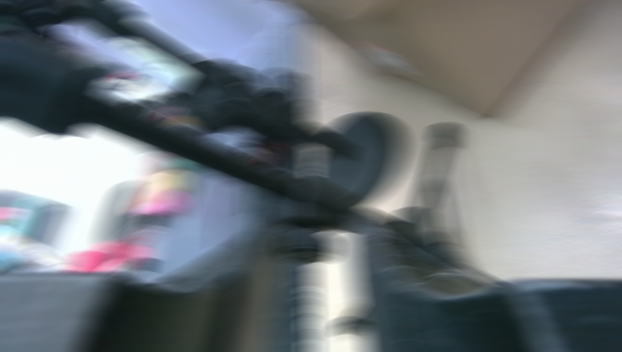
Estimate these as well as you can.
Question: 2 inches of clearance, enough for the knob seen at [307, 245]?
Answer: yes

